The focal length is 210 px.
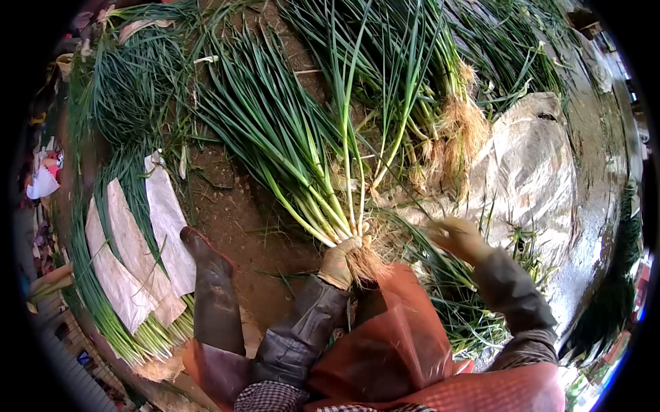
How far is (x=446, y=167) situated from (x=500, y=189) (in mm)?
219

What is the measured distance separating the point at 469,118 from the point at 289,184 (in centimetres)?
48.9

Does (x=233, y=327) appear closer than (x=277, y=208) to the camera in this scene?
Yes

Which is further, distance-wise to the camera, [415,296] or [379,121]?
[379,121]

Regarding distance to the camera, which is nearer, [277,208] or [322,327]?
[322,327]

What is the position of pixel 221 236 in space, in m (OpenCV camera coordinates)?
(-0.363, 0.093, 0.598)

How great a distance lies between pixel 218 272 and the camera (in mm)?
518

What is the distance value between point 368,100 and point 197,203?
610mm

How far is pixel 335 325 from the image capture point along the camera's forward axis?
1.164ft

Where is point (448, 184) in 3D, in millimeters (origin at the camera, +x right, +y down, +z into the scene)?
(314, -64, 529)

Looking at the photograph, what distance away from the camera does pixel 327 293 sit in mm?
354

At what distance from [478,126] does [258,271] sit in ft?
2.54

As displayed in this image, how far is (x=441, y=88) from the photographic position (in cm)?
45.0

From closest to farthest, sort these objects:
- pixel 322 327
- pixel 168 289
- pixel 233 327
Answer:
pixel 322 327
pixel 233 327
pixel 168 289

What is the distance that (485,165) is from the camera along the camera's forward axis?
1.683 ft

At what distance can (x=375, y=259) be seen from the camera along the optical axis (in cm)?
39.8

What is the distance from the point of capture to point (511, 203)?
51.4 cm

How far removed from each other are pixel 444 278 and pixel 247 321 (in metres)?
0.69

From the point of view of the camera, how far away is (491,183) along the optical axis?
507 mm

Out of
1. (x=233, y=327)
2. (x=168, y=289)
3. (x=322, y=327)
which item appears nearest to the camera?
(x=322, y=327)

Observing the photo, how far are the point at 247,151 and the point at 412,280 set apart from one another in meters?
0.52

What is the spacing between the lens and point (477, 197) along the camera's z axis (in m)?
0.51

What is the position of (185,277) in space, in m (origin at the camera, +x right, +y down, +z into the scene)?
(-0.527, 0.247, 0.572)
